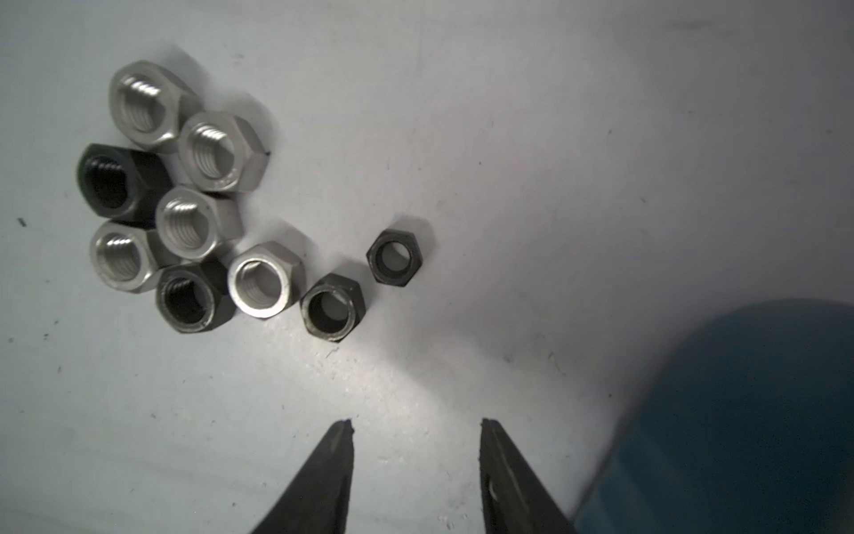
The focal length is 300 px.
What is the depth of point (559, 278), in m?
0.110
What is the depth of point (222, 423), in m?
0.129
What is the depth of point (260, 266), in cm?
11.4
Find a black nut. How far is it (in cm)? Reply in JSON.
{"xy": [122, 176], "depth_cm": 11.1}
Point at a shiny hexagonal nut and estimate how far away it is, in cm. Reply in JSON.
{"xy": [223, 156], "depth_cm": 10.9}
